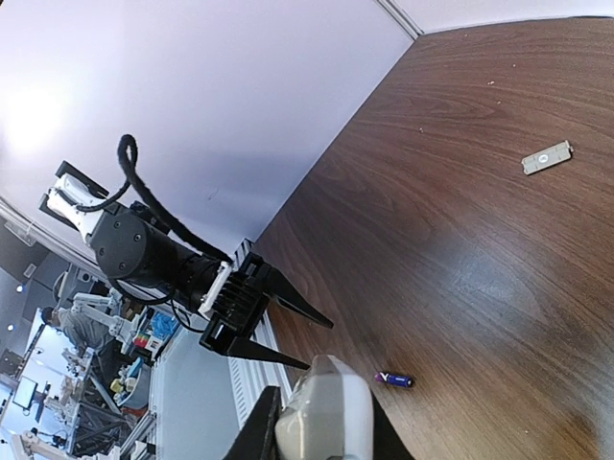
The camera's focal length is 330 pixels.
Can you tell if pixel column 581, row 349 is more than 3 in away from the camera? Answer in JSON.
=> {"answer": true}
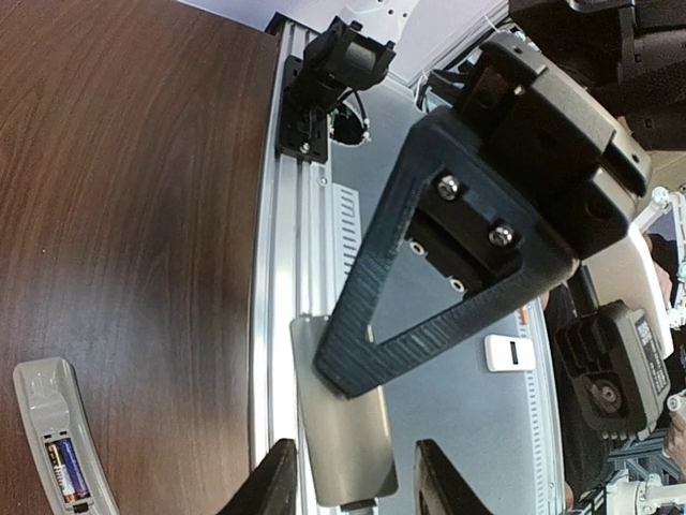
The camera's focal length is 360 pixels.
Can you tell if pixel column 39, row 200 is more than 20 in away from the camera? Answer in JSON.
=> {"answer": false}
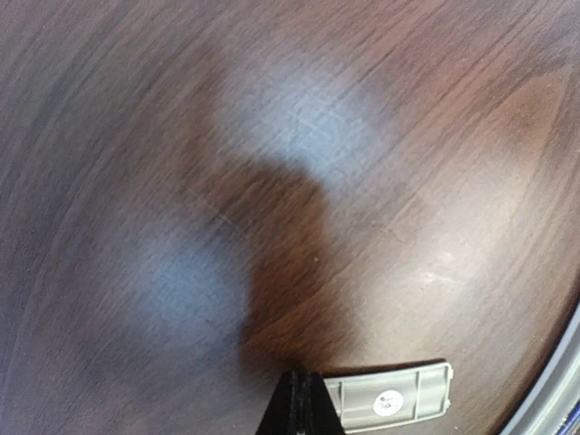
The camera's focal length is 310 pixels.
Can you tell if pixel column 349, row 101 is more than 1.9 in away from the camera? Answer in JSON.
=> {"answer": true}
